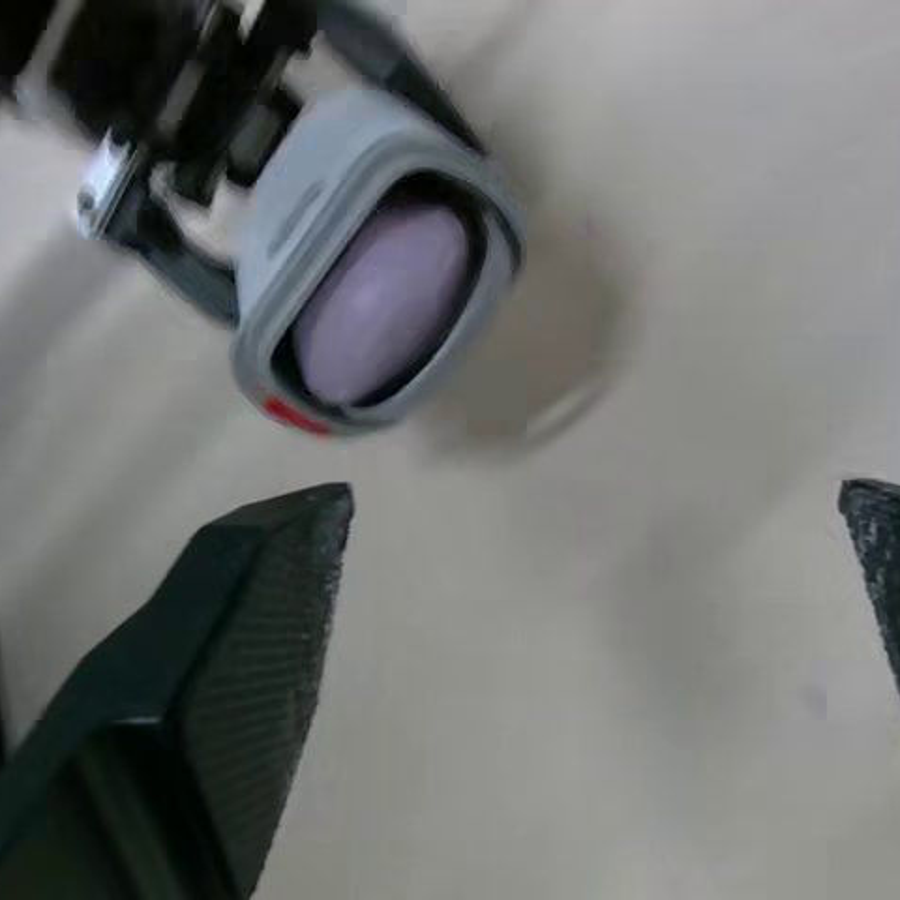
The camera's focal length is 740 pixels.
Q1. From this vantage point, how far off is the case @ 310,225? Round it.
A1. I'd estimate 14 centimetres.

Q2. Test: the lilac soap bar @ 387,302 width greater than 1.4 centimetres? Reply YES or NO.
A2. YES

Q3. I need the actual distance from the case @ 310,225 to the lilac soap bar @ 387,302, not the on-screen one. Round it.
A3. That's roughly 2 centimetres.

